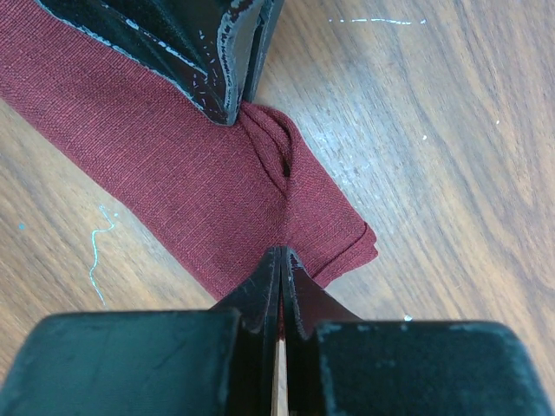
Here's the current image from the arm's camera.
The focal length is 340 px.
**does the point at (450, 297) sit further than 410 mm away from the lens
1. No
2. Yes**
1. No

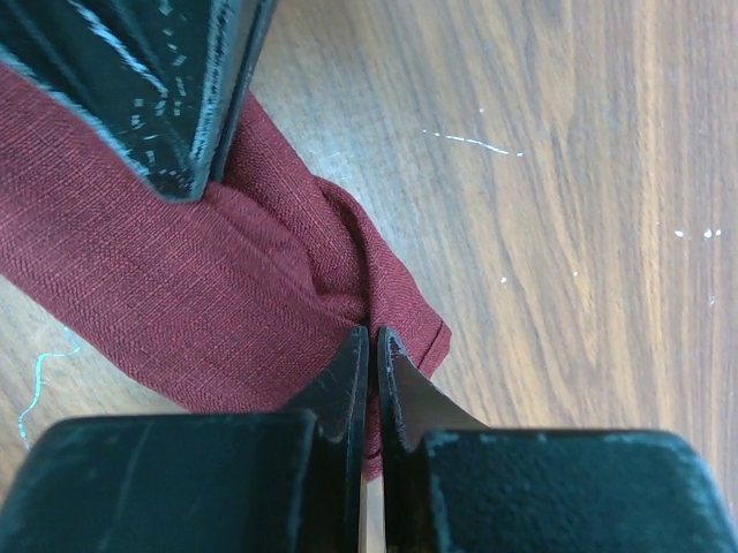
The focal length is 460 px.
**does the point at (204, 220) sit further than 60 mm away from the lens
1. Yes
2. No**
1. Yes

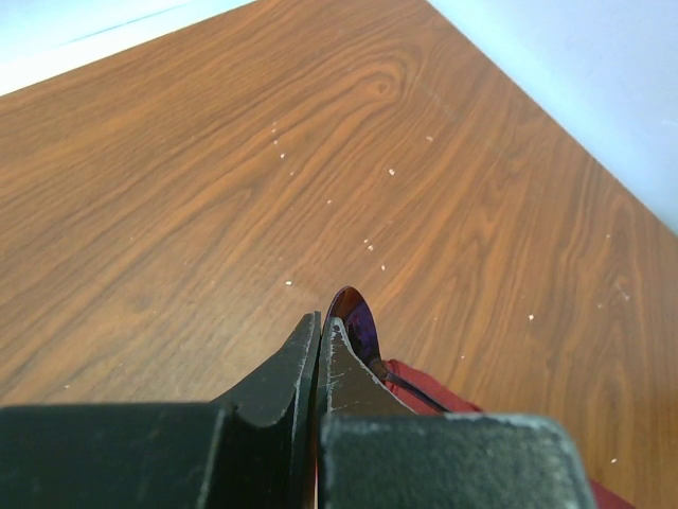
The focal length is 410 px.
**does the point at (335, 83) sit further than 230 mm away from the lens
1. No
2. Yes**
2. Yes

